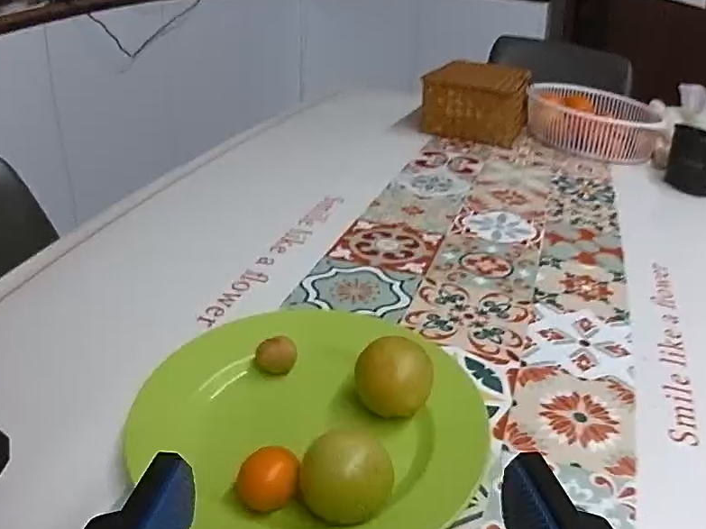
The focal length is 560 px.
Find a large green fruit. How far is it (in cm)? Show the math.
Pixel: (347, 476)
Endpoints: (299, 477), (393, 477)
Size in pixels = 393 − 299 = 94 px
Physical size ≈ 4.7 cm
Distance from the camera = focal length × physical size / size in pixels = 560 × 4.7 / 94 = 28.0 cm
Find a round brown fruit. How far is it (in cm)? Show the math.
Pixel: (392, 370)
Endpoints: (394, 336), (394, 417)
Size in pixels = 417 − 336 = 81 px
Physical size ≈ 4.8 cm
Distance from the camera = focal length × physical size / size in pixels = 560 × 4.8 / 81 = 33.2 cm
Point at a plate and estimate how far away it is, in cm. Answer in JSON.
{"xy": [206, 406], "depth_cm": 34.9}
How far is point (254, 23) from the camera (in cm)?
158.4
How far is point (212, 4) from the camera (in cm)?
136.5
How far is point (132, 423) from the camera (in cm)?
31.4
